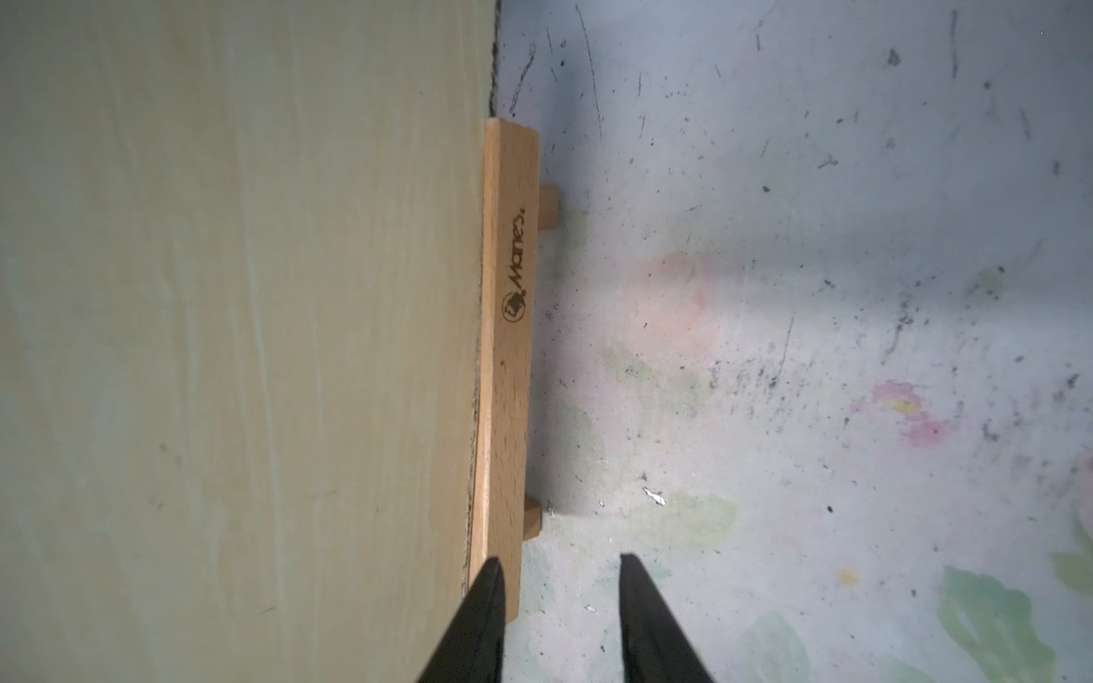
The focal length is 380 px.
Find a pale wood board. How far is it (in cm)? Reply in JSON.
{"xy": [510, 219], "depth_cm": 14.0}
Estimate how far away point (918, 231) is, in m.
0.133
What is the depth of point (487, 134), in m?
0.136
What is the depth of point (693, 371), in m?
0.172
